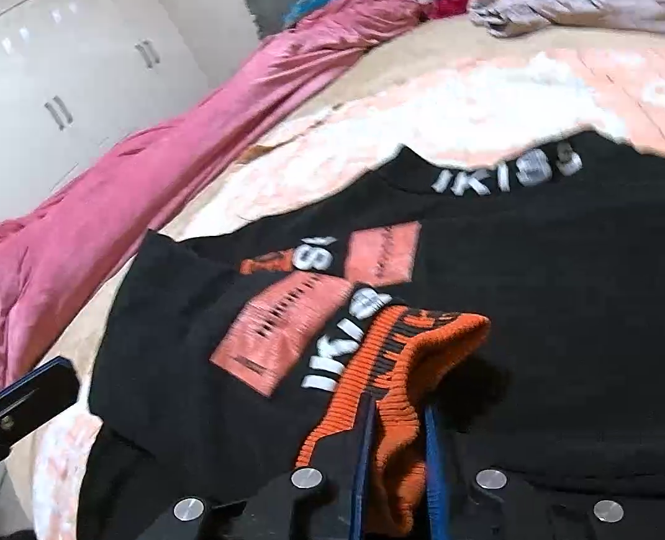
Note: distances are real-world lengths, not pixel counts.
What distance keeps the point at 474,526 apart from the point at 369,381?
0.232ft

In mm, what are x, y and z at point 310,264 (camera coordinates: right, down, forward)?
(-13, -4, 220)

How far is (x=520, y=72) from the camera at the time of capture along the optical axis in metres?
0.369

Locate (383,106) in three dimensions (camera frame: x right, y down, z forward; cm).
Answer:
(6.2, -22.5, 48.9)

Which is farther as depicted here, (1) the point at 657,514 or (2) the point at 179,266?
(2) the point at 179,266

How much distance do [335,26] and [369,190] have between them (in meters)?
1.120

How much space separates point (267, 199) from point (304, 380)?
0.284 m

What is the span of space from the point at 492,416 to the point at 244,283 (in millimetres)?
161

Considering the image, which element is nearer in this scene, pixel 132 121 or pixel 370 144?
pixel 370 144

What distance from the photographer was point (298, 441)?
13.2 cm

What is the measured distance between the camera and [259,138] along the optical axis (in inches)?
30.30

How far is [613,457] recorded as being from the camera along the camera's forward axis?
0.266ft

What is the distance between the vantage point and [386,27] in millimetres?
1204

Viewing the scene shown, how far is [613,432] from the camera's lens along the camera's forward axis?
0.087 m

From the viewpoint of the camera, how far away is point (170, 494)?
0.155 m

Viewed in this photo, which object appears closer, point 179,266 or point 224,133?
point 179,266

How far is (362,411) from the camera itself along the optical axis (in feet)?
0.338
